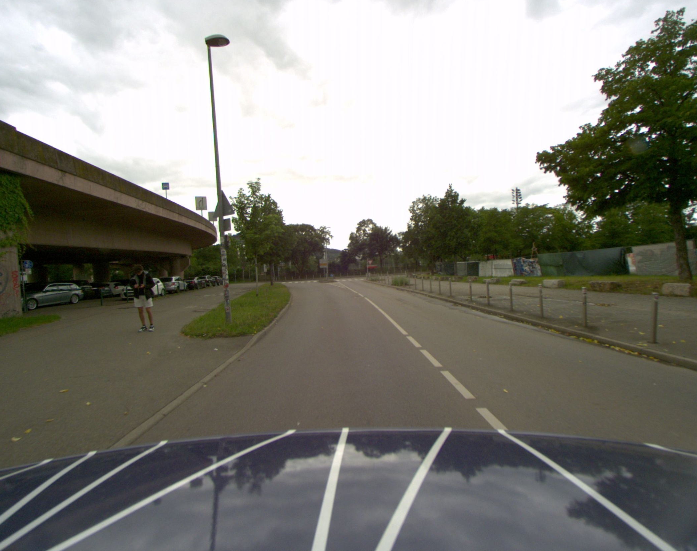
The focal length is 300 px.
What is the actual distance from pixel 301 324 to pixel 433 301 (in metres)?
7.32

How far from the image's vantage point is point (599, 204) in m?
11.9

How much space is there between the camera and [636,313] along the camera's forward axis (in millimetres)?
8842

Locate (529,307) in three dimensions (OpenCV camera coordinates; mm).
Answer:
(6506, 1148, 10931)

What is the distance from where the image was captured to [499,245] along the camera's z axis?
50.7 metres

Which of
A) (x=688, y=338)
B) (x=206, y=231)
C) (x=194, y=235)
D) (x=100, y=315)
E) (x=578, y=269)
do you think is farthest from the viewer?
(x=194, y=235)

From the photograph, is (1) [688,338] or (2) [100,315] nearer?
(1) [688,338]

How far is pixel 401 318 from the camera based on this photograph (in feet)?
34.6

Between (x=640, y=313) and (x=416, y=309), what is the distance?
264 inches

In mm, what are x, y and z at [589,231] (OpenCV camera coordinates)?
(42367, -7706, 53706)

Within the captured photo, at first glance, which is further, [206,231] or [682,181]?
[206,231]

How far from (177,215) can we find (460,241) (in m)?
26.9

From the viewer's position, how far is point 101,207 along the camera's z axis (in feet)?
58.0

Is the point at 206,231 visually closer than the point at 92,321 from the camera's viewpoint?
No

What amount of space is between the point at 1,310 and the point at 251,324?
31.3 feet

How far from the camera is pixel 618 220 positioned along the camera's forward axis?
56.2 m

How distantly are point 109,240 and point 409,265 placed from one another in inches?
2604

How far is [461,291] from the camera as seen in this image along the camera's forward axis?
59.6 ft

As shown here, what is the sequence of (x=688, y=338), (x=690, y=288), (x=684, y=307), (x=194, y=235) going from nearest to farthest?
(x=688, y=338) → (x=684, y=307) → (x=690, y=288) → (x=194, y=235)

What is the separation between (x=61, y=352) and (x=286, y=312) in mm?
7014

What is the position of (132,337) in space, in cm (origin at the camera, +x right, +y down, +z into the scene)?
(-596, 172, 830)

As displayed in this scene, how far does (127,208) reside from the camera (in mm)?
18424

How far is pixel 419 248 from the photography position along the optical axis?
40.7m
